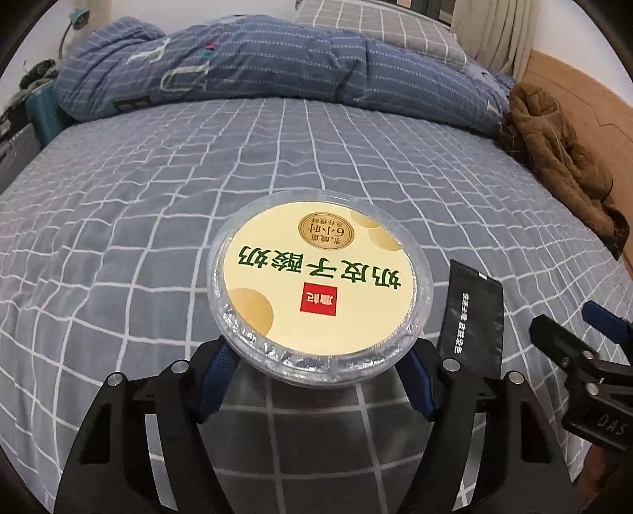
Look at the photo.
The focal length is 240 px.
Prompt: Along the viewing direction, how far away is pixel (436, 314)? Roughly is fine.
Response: Pixel (436, 314) sits about 15 centimeters away.

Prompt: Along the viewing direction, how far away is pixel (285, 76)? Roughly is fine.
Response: Pixel (285, 76) sits about 46 centimeters away.

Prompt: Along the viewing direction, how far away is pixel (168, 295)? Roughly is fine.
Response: Pixel (168, 295) sits about 14 centimeters away.

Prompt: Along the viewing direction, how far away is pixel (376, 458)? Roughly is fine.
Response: Pixel (376, 458) sits about 9 centimeters away.

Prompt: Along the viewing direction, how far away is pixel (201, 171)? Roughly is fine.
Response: Pixel (201, 171) sits about 25 centimeters away.

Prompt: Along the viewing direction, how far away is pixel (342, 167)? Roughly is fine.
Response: Pixel (342, 167) sits about 28 centimeters away.

